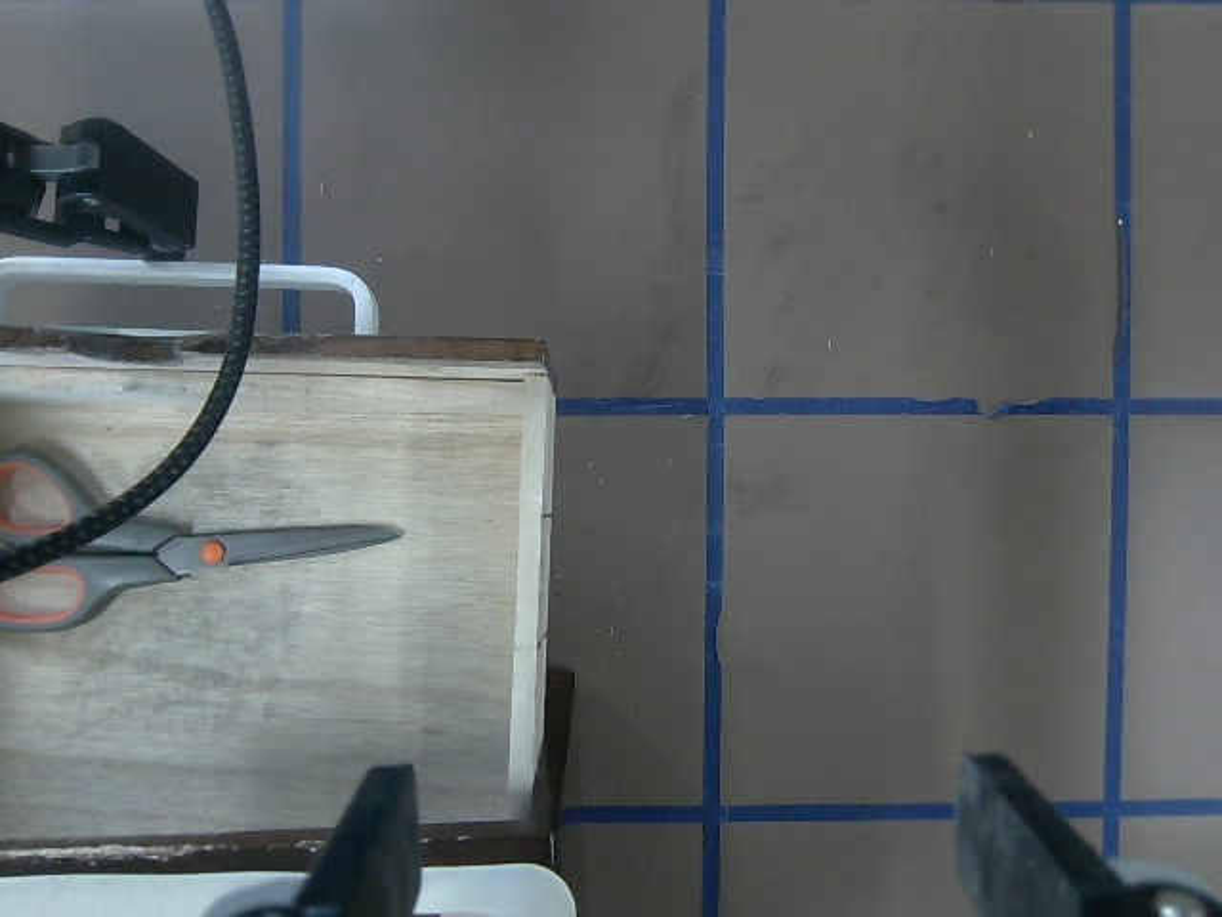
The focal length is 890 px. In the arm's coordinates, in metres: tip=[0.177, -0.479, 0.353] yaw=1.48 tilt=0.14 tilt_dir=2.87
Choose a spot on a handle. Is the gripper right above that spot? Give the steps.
Handle: at (23, 268)
Where the gripper would land: (627, 584)
Error right in the image ≈ -0.248 m
Error up in the image ≈ 0.151 m
Image right, in the arm's axes = (cos(yaw), sin(yaw)) = (cos(1.48), sin(1.48)) = (0.091, 0.996)
Image up, in the arm's axes = (-sin(yaw), cos(yaw)) = (-0.996, 0.091)
Move = error right × image right + error up × image up = -0.248 × (0.091, 0.996) + 0.151 × (-0.996, 0.091) = (-0.173, -0.233) m
Target = tip + move = (0.177, -0.479) + (-0.173, -0.233) = (0.004, -0.712) m
Distance to move = √((-0.173)² + (-0.233)²) = 0.290 m
Lined up (within 0.02 m)? 0.290 ≥ 0.02, so no
